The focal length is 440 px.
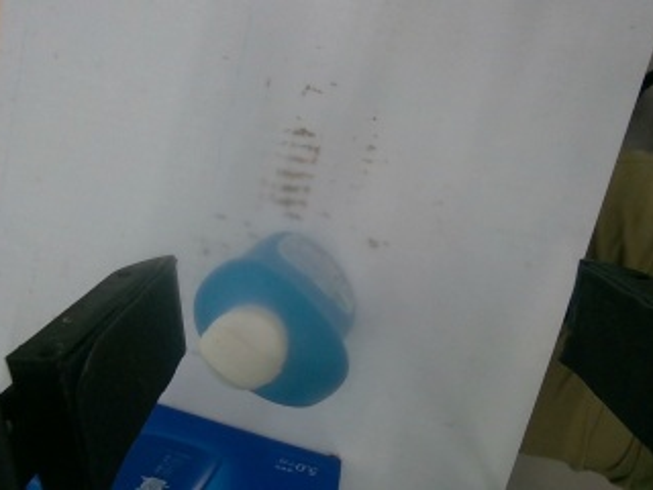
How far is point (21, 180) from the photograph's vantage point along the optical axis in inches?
14.73

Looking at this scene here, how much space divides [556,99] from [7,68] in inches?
17.35

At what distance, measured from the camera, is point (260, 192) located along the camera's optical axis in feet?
1.178

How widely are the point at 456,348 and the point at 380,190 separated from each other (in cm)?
14.2

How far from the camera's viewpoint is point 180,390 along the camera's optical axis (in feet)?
1.252

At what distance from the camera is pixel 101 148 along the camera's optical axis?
36.6 cm

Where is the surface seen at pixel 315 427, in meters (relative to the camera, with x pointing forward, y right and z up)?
(0.376, -0.010, -0.155)

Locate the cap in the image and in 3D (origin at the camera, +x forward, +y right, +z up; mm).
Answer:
[243, 348], at (171, -32, -40)

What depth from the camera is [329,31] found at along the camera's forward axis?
0.341 metres

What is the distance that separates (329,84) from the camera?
13.61 inches

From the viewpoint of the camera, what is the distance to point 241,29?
0.346 m

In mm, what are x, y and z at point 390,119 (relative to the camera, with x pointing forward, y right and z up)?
(345, 50, 98)

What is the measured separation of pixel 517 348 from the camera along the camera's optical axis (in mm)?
357

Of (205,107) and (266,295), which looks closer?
(266,295)

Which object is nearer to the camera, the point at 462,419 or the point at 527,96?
the point at 527,96

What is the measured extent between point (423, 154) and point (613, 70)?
153 millimetres

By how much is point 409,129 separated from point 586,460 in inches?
17.03

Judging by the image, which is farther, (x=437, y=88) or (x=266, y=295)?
(x=437, y=88)
